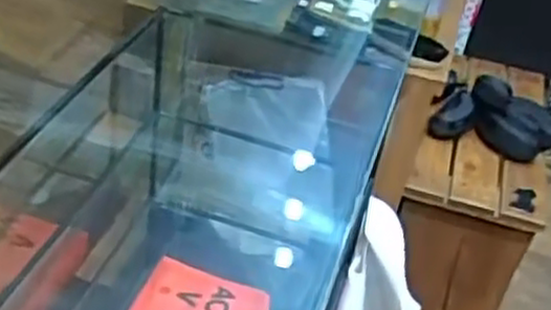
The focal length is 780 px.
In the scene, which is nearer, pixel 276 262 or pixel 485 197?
pixel 276 262

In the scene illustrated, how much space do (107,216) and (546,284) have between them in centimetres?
130.1

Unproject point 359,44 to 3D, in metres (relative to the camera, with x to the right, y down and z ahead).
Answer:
(0.140, -0.184, 1.320)

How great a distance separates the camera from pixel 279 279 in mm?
1387

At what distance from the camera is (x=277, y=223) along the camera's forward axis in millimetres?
1419

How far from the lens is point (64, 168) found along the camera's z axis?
139.3 centimetres

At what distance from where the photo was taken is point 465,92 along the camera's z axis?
177.5 centimetres

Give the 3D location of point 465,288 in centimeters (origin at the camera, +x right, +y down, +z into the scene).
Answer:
(43.9, 30.9, 182.1)

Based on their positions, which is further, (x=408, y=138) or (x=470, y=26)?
(x=470, y=26)

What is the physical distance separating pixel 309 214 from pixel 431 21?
504 millimetres

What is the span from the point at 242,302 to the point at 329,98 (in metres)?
0.374

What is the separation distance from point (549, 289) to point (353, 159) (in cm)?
106.2

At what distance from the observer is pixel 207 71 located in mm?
1462

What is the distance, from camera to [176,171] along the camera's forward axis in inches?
54.99

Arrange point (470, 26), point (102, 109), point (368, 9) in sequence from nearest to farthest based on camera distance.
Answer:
point (102, 109) → point (368, 9) → point (470, 26)

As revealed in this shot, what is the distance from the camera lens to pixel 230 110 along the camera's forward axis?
4.644 feet

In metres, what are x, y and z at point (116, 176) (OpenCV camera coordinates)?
(-0.288, 0.039, 1.404)

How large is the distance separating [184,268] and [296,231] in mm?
210

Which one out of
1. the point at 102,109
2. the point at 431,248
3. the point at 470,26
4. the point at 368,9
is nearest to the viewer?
the point at 102,109

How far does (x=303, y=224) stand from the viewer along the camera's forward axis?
1392 millimetres

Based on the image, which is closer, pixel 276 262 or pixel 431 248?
pixel 276 262

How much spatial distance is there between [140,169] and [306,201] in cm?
30.3

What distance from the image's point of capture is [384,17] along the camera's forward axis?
139.3cm
